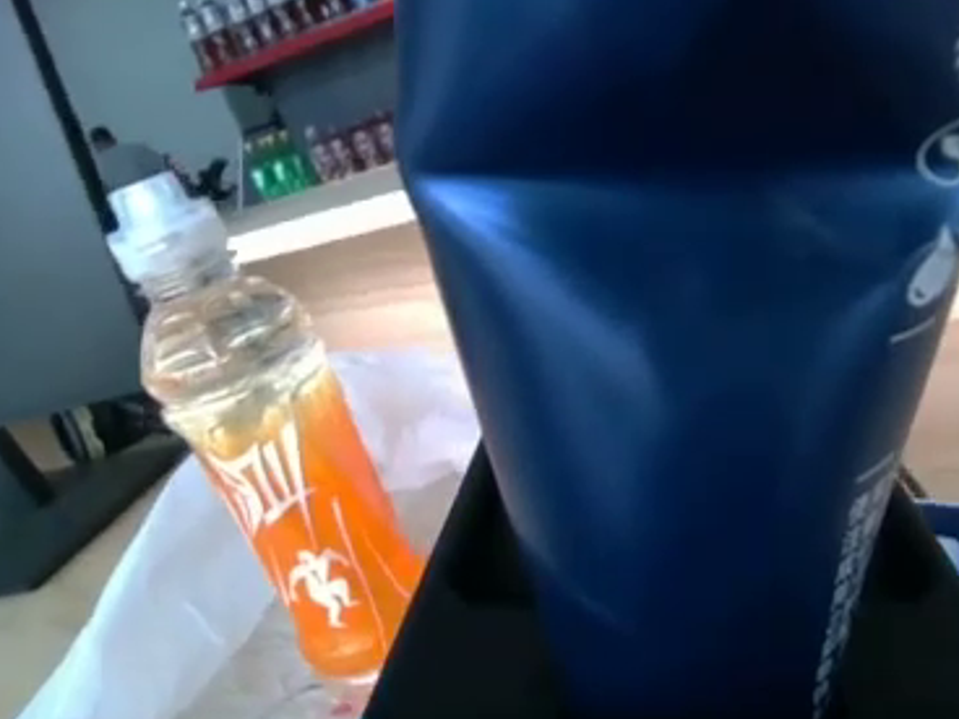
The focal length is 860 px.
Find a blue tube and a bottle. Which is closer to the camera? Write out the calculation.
Blue tube: at (715, 87), depth ≈ 4.2 cm
Bottle: at (233, 366), depth ≈ 32.7 cm
Depths: 4.2 < 32.7
Answer: blue tube
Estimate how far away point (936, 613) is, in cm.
8.0
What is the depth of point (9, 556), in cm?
67.6
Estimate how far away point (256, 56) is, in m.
2.179
